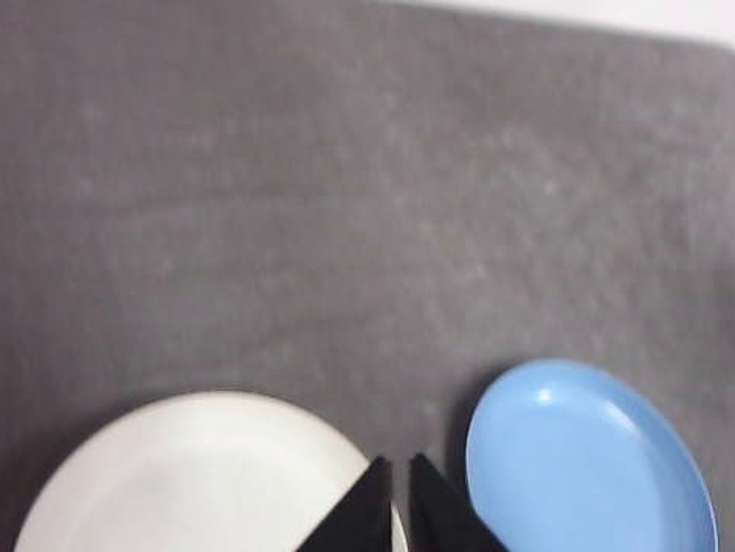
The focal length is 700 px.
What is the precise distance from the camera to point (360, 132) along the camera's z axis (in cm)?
64.0

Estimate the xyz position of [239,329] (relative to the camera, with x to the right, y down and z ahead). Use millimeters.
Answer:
(-86, 36, 477)

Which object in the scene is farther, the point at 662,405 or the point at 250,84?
the point at 250,84

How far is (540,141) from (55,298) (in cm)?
50.1

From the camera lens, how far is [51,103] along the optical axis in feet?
1.75

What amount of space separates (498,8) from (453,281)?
1.458 ft

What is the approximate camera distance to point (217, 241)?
51.2 cm

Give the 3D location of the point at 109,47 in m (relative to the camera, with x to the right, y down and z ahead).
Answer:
(-0.205, -0.182, 0.585)

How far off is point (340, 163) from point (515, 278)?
7.08 inches

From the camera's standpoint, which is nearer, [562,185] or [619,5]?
[562,185]

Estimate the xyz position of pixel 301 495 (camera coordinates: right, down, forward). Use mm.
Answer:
(-40, 132, 421)

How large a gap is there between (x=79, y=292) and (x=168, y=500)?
0.14 meters

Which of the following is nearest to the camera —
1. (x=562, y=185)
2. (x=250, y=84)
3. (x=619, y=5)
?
(x=250, y=84)

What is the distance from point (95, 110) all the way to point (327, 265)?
20.6cm

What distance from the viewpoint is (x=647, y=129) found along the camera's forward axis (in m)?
0.84

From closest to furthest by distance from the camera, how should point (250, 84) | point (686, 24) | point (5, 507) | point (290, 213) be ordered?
point (5, 507) < point (290, 213) < point (250, 84) < point (686, 24)

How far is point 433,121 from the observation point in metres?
0.69

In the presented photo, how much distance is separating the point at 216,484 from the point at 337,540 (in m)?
0.34

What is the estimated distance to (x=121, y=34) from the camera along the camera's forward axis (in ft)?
1.97

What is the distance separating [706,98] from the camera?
0.94 meters

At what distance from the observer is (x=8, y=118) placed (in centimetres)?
51.0

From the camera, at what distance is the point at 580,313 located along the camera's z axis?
0.61 metres

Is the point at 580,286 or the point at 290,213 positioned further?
the point at 580,286
